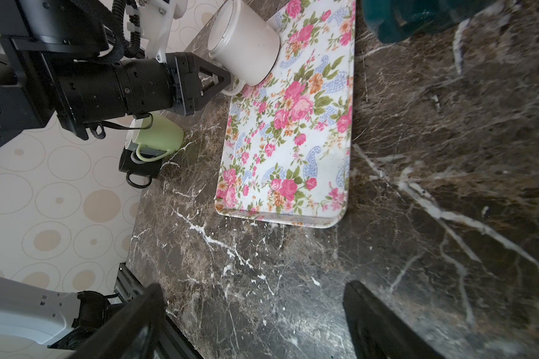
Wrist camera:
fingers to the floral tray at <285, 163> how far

0.178 meters

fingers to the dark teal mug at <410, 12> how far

0.206 meters

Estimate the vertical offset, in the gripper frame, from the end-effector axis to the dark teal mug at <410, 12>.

up by 0.119 meters

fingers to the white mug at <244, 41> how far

0.286 meters

